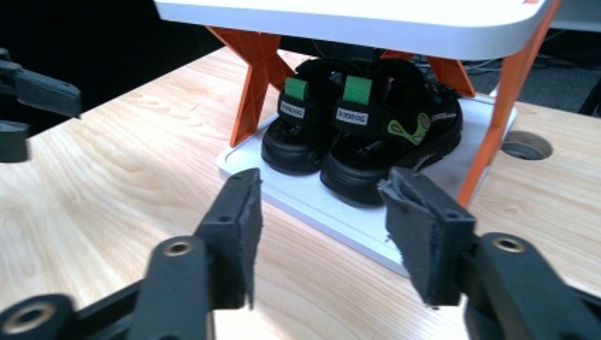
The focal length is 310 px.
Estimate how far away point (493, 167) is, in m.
0.30
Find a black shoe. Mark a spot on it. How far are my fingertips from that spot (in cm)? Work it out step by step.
Where the fingertips would meet: at (324, 187), depth ≈ 11.2 cm
Black shoe: at (397, 119), depth ≈ 24.9 cm
Ahead = object depth - fingertip depth = 24.9 - 11.2 = 13.7 cm
Right of the fingertips ≈ 7.0 cm
Down from the fingertips ≈ -4.7 cm
Distance = √(ahead² + right² + down²) = √(13.7² + 7.0² + (-4.7)²) = 16.1 cm
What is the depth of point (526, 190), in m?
0.27
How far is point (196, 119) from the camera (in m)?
0.43
